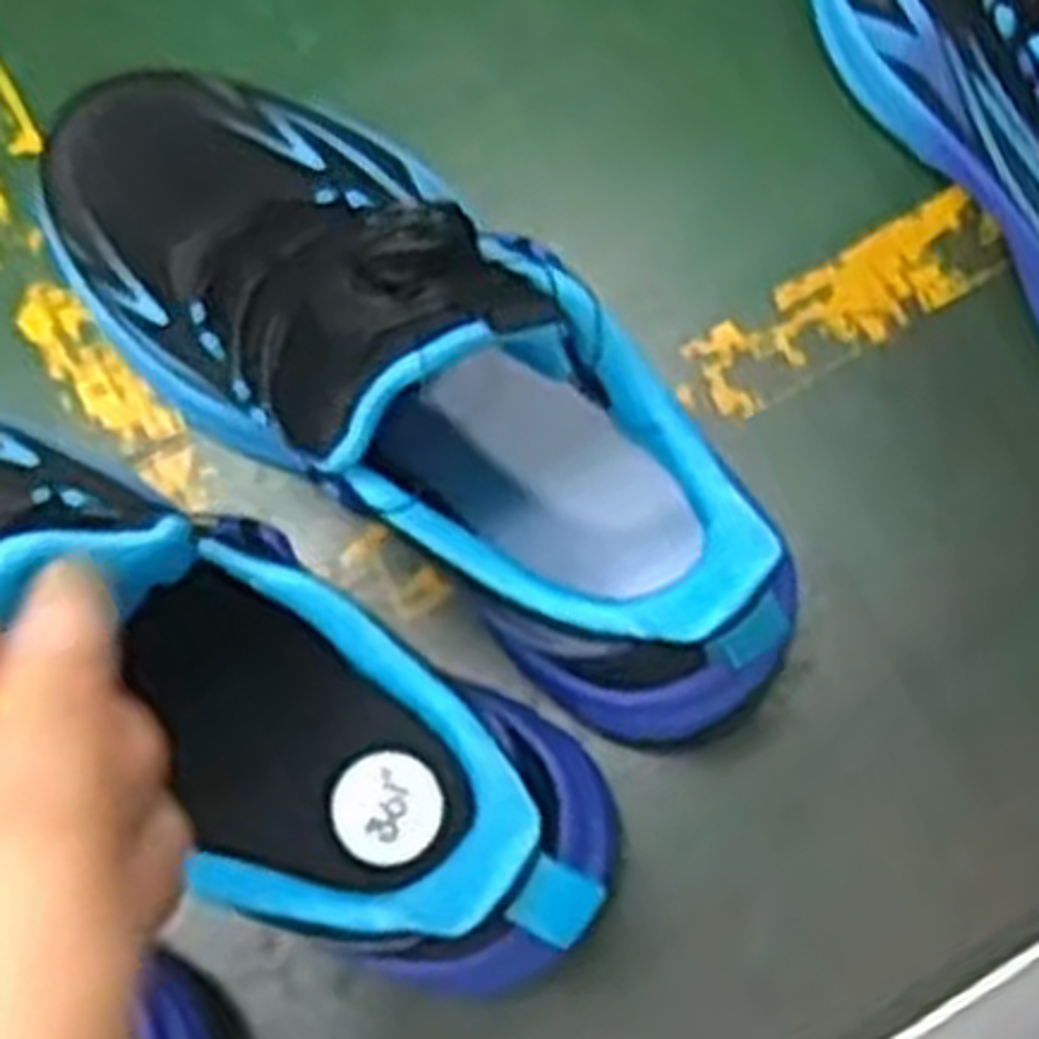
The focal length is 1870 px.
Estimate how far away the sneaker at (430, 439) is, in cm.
46.6
